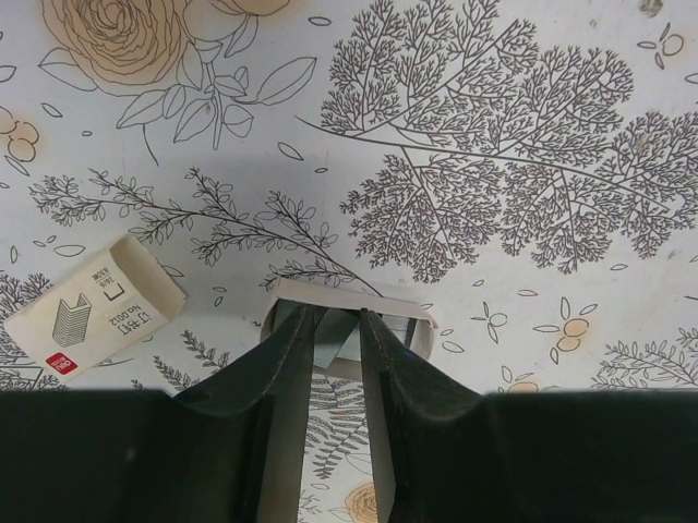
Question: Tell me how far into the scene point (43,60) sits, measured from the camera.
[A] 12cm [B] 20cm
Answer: A

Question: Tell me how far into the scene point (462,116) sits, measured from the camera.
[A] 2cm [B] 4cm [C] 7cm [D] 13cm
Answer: D

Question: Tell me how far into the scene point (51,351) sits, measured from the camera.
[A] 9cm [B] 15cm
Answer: B

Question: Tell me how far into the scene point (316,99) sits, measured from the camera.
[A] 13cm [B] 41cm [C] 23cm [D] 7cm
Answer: A

